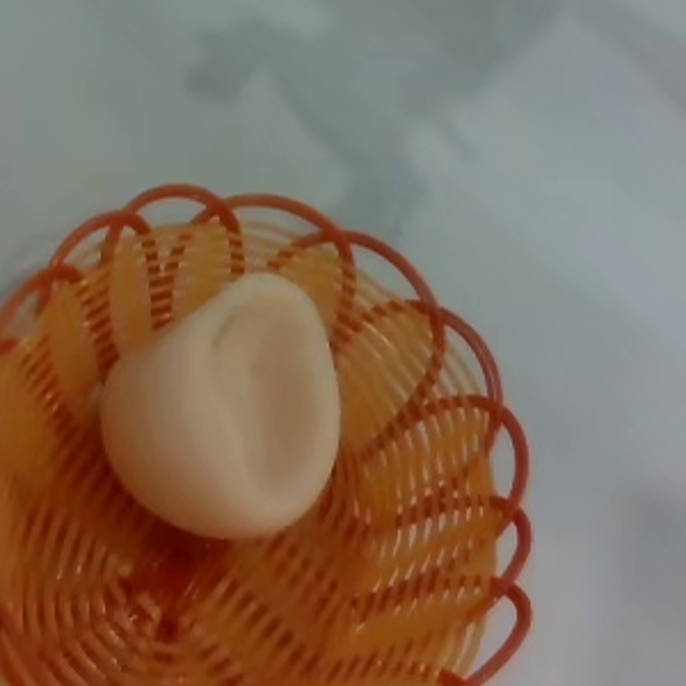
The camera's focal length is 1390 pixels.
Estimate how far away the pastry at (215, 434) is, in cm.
34.8
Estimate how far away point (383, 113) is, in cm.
49.1
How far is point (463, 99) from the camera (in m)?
0.52
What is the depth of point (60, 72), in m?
0.43
